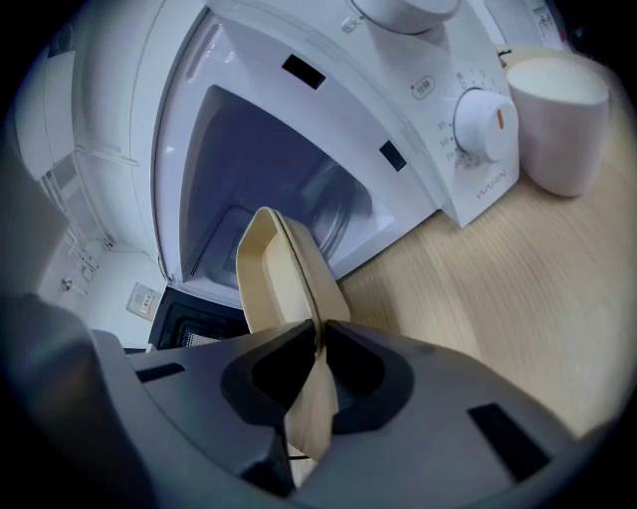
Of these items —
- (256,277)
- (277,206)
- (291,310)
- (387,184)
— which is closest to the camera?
(387,184)

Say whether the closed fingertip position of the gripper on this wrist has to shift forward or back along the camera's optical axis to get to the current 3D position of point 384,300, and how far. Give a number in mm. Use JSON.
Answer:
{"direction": "forward", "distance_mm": 63}

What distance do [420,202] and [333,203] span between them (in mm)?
145

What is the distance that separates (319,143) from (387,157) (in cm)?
5.1

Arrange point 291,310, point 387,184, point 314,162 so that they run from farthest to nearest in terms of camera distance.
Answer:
point 314,162 → point 291,310 → point 387,184

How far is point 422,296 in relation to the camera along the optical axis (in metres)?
0.135

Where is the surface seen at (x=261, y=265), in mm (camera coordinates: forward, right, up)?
(208, -84, -21)

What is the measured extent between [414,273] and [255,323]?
202 millimetres

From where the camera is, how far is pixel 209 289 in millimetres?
238

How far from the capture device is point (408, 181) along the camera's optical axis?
0.358ft

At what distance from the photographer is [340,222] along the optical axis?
20.9 centimetres

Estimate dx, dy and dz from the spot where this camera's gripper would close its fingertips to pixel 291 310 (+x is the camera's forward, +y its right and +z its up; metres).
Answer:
(0.060, -0.026, -0.016)

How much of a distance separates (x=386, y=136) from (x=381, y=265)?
0.492 ft

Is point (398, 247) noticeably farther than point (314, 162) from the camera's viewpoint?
No

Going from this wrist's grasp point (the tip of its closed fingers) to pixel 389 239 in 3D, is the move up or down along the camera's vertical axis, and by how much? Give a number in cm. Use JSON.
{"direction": "up", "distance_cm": 6.7}

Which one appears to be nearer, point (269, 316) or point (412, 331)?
point (412, 331)

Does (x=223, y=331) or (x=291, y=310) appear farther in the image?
(x=223, y=331)

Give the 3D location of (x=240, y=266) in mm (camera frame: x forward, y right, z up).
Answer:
(195, -110, -22)

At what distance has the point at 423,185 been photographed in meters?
0.111

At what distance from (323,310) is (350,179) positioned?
0.686 feet

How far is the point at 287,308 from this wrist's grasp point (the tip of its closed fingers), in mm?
74

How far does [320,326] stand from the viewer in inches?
4.24

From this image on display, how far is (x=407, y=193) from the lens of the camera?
118 millimetres

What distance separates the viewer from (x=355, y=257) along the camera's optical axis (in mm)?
187

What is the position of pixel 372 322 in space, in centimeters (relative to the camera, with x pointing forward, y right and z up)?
(17.1, 6.6, -8.9)

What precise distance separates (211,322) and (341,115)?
1.106 ft

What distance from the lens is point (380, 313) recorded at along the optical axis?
168 millimetres
